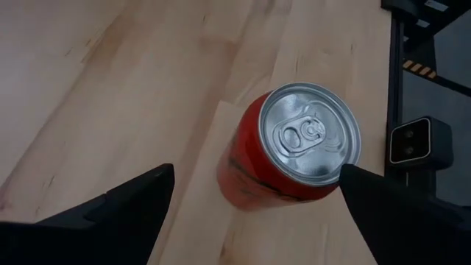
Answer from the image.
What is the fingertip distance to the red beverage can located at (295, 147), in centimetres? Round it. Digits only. 2
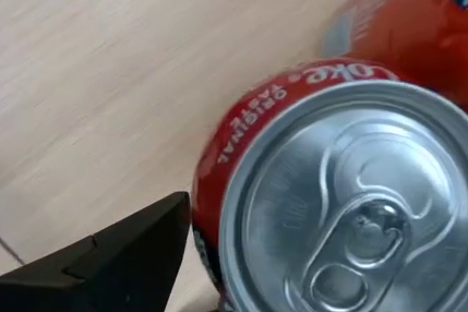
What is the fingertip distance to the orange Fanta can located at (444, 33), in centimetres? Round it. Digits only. 6
